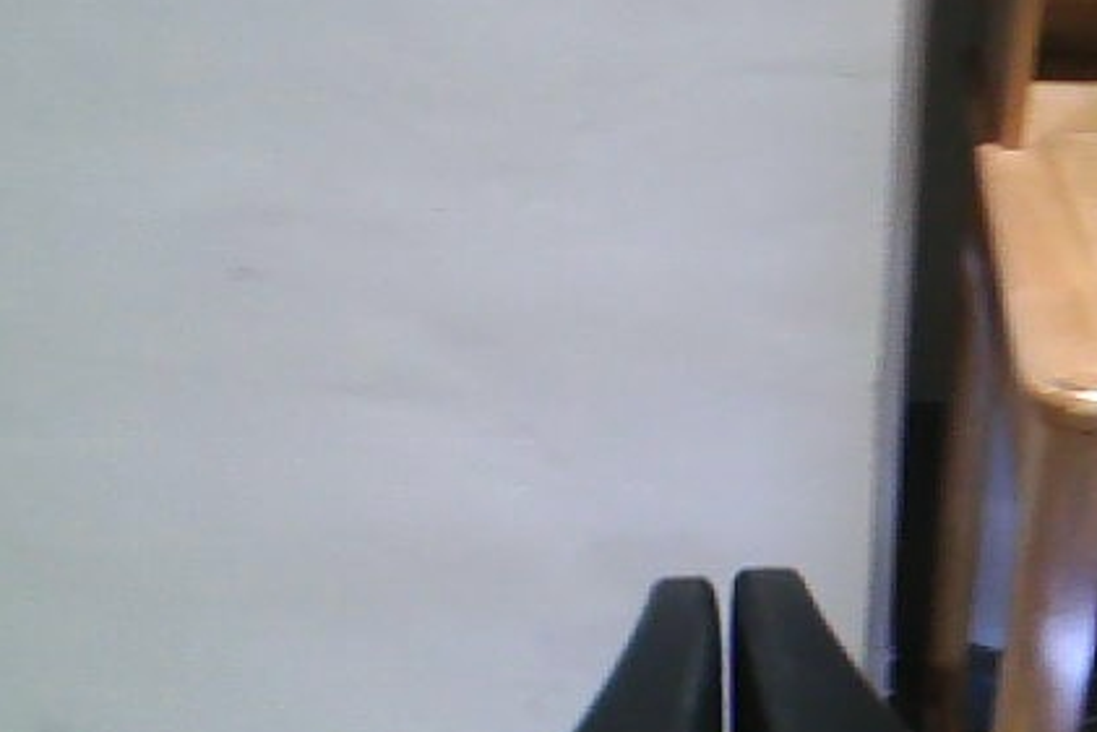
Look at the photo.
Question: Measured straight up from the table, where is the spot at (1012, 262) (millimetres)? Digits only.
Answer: 0

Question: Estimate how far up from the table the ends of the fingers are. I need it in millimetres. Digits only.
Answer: 207

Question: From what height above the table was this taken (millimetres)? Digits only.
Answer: 291

